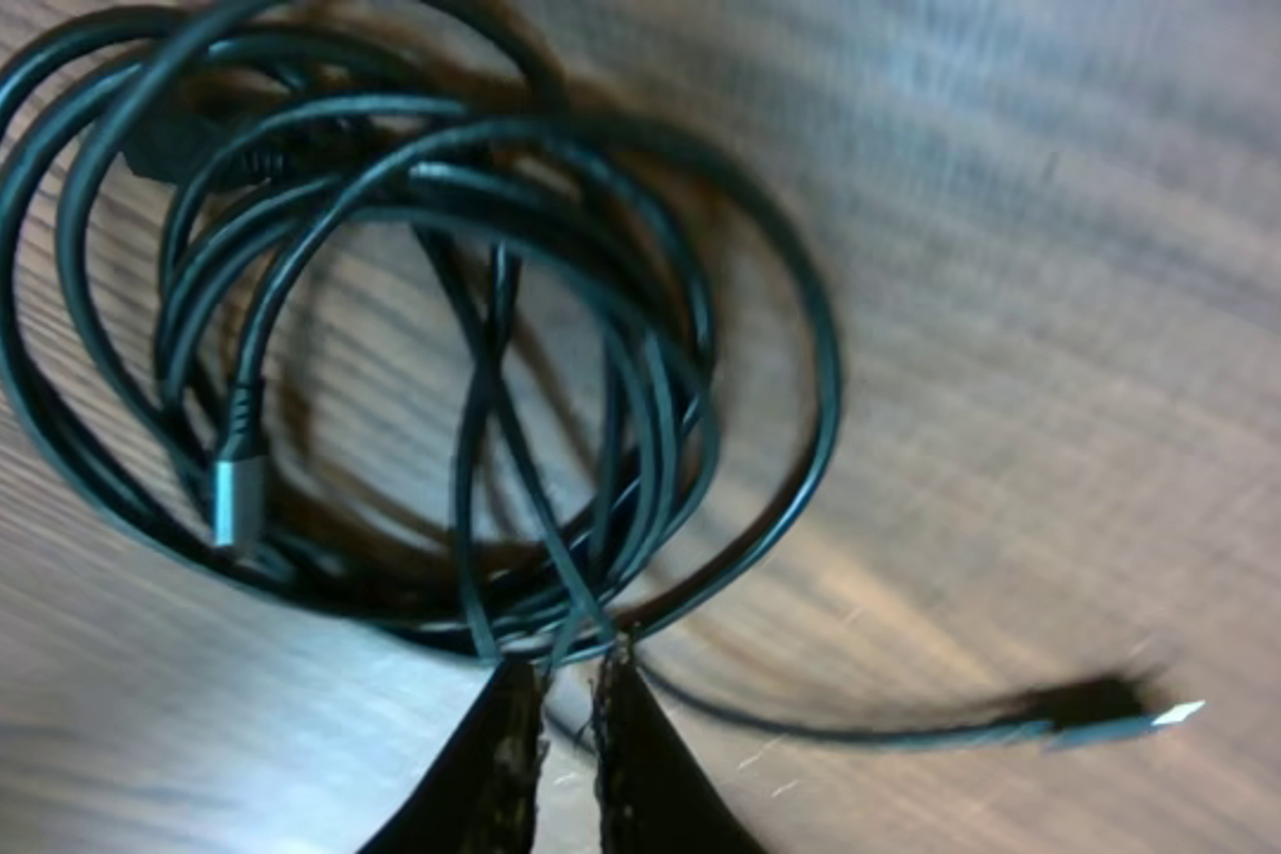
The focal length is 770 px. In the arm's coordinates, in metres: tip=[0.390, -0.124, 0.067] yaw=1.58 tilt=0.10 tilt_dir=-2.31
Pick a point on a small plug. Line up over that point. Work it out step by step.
Small plug: at (1099, 710)
Going straight down, the gripper lands at: (591, 470)
Gap right in the image ≈ 0.118 m
Gap up in the image ≈ -0.059 m
Image right, in the arm's axes = (cos(yaw), sin(yaw)) = (cos(1.58), sin(1.58)) = (-0.009, 1.000)
Image up, in the arm's axes = (-sin(yaw), cos(yaw)) = (-1.000, -0.009)
Move = gap right · image right + gap up · image up = 0.118 · (-0.009, 1.000) + (-0.059) · (-1.000, -0.009) = (0.058, 0.119) m
Target = tip + move = (0.390, -0.124) + (0.058, 0.119) = (0.448, -0.005) m
Length of the move = √(0.058² + 0.119²) = 0.132 m
Already lined up (within 0.02 m)? 0.132 ≥ 0.02, so no
